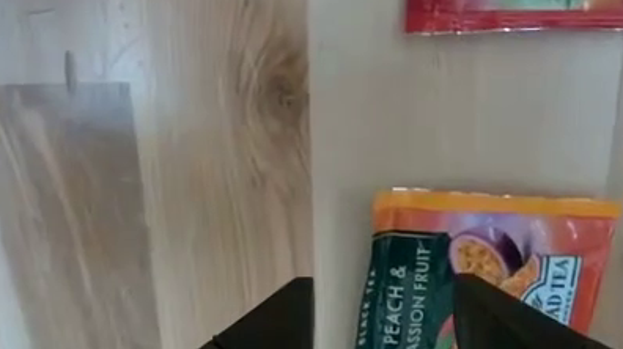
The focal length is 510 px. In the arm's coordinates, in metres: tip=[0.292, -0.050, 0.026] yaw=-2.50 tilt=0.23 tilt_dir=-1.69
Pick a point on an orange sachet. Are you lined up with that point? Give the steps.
Orange sachet: at (420, 290)
Where the gripper would land: (359, 259)
Error right in the picture: about 0.018 m
Error up in the picture: about -0.010 m
Picture right, in the arm's axes = (cos(yaw), sin(yaw)) = (cos(-2.50), sin(-2.50)) = (-0.801, -0.598)
Picture up, in the arm's axes = (-sin(yaw), cos(yaw)) = (0.598, -0.801)
Move = error right * picture right + error up * picture up = 0.018 * (-0.801, -0.598) + (-0.010) * (0.598, -0.801) = (-0.020, -0.003) m
New position = tip + move = (0.292, -0.050) + (-0.020, -0.003) = (0.272, -0.053) m
Length of the move = sqrt((-0.020)^2 + (-0.003)^2) = 0.02022 m
Lined up (within 0.02 m)? 0.02022 >= 0.02, so no
